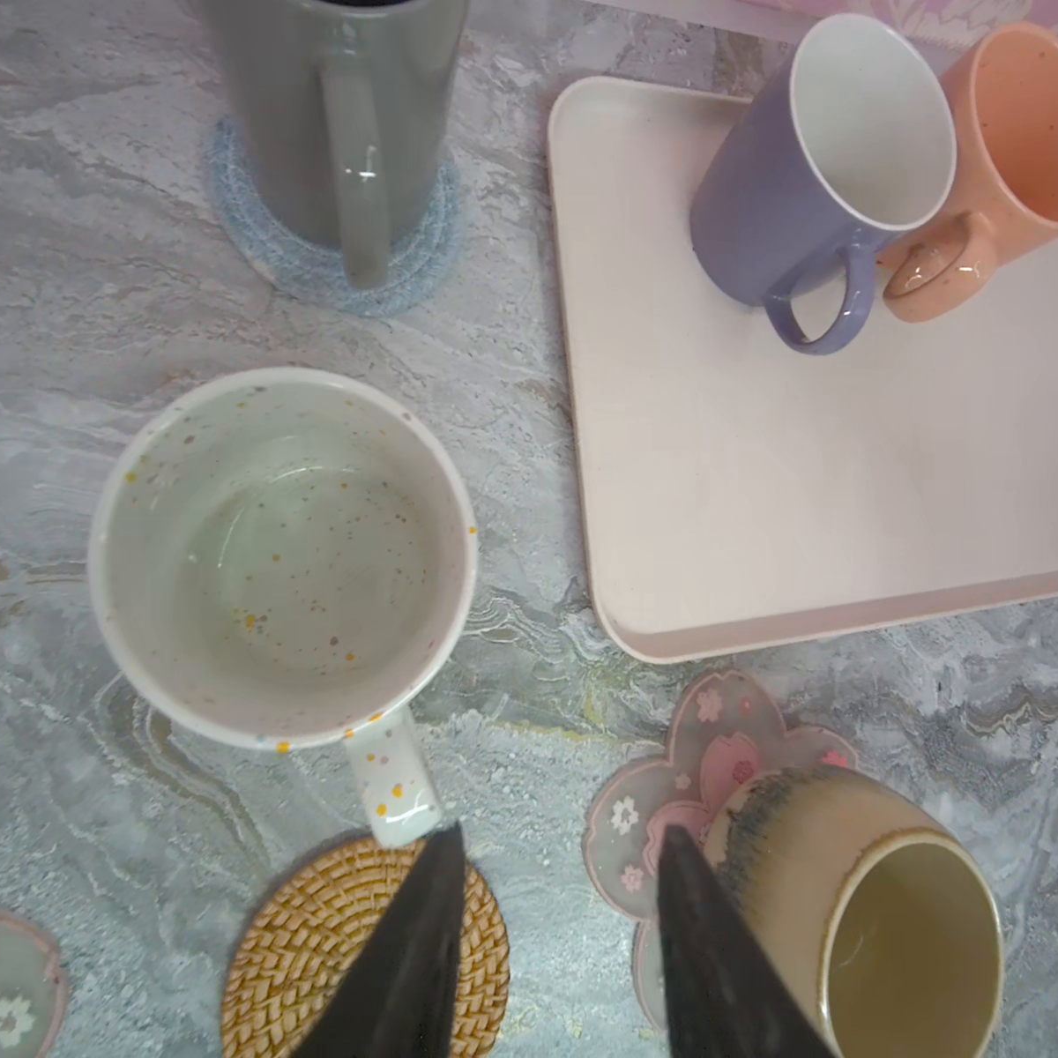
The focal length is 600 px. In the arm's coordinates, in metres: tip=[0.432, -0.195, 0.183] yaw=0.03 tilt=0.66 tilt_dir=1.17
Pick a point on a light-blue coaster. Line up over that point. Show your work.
Light-blue coaster: pixel (420, 275)
Spot straight below the gripper: (432, 698)
Error right in the image ≈ -0.011 m
Error up in the image ≈ 0.173 m
Image right, in the arm's axes = (cos(yaw), sin(yaw)) = (cos(0.03), sin(0.03)) = (1.000, 0.030)
Image up, in the arm's axes = (-sin(yaw), cos(yaw)) = (-0.030, 1.000)
Move = error right × image right + error up × image up = -0.011 × (1.000, 0.030) + 0.173 × (-0.030, 1.000) = (-0.016, 0.173) m
Target = tip + move = (0.432, -0.195) + (-0.016, 0.173) = (0.416, -0.022) m
Length of the move = √((-0.016)² + 0.173²) = 0.174 m
Already lined up (within 0.02 m)? 0.174 ≥ 0.02, so no
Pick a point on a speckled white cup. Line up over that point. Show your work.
Speckled white cup: pixel (279, 548)
Spot straight below the gripper: (432, 698)
Error right in the image ≈ -0.061 m
Error up in the image ≈ 0.058 m
Image right, in the arm's axes = (cos(yaw), sin(yaw)) = (cos(0.03), sin(0.03)) = (1.000, 0.030)
Image up, in the arm's axes = (-sin(yaw), cos(yaw)) = (-0.030, 1.000)
Move = error right × image right + error up × image up = -0.061 × (1.000, 0.030) + 0.058 × (-0.030, 1.000) = (-0.063, 0.056) m
Target = tip + move = (0.432, -0.195) + (-0.063, 0.056) = (0.369, -0.139) m
Length of the move = √((-0.063)² + 0.056²) = 0.084 m
Already lined up (within 0.02 m)? 0.084 ≥ 0.02, so no
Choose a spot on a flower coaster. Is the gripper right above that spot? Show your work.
Flower coaster: pixel (694, 760)
Spot straight below the gripper: (432, 698)
Error right in the image ≈ 0.123 m
Error up in the image ≈ -0.032 m
Image right, in the arm's axes = (cos(yaw), sin(yaw)) = (cos(0.03), sin(0.03)) = (1.000, 0.030)
Image up, in the arm's axes = (-sin(yaw), cos(yaw)) = (-0.030, 1.000)
Move = error right × image right + error up × image up = 0.123 × (1.000, 0.030) + (-0.032) × (-0.030, 1.000) = (0.124, -0.028) m
Target = tip + move = (0.432, -0.195) + (0.124, -0.028) = (0.556, -0.223) m
Length of the move = √(0.124² + (-0.028)²) = 0.127 m
Lined up (within 0.02 m)? 0.127 ≥ 0.02, so no
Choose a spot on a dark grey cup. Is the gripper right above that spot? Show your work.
Dark grey cup: pixel (337, 121)
Spot straight below the gripper: (432, 698)
Error right in the image ≈ -0.041 m
Error up in the image ≈ 0.158 m
Image right, in the arm's axes = (cos(yaw), sin(yaw)) = (cos(0.03), sin(0.03)) = (1.000, 0.030)
Image up, in the arm's axes = (-sin(yaw), cos(yaw)) = (-0.030, 1.000)
Move = error right × image right + error up × image up = -0.041 × (1.000, 0.030) + 0.158 × (-0.030, 1.000) = (-0.046, 0.157) m
Target = tip + move = (0.432, -0.195) + (-0.046, 0.157) = (0.386, -0.038) m
Length of the move = √((-0.046)² + 0.157²) = 0.164 m
Lined up (within 0.02 m)? 0.164 ≥ 0.02, so no
